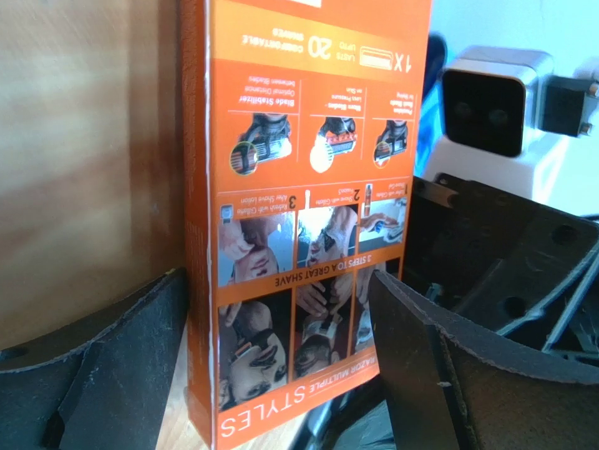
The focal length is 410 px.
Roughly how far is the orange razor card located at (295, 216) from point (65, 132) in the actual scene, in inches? 2.9 in
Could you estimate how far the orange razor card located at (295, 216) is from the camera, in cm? 13.8 cm
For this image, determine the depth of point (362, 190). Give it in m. 0.157 m
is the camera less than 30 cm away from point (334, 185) yes
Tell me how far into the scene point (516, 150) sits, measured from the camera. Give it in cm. 19.5 cm
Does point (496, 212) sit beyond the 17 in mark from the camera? no
